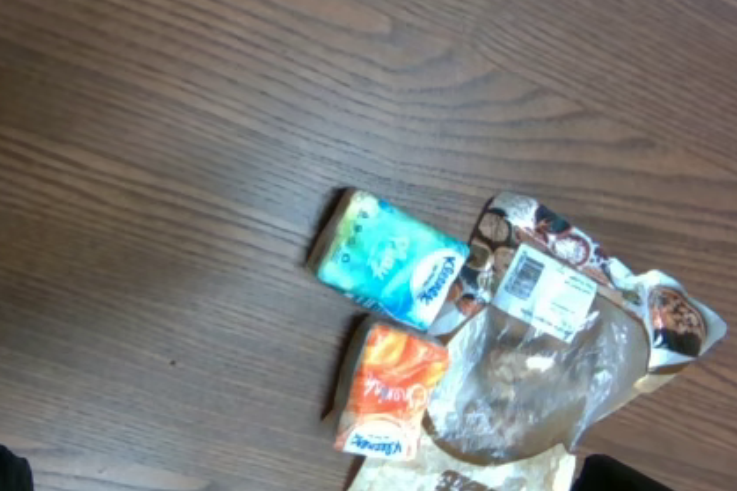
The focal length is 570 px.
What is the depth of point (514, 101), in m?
0.332
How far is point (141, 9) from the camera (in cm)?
28.7
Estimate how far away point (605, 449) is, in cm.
39.1
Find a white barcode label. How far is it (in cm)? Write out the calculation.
Pixel: (546, 294)
Edge pixels: (507, 273), (586, 315)
Apparent size = √((586 - 507)² + (315 - 273)²) = 89 px
Physical size ≈ 4.9 cm
Distance from the camera = focal length × physical size / apparent size = 570 × 4.9 / 89 = 31.4 cm
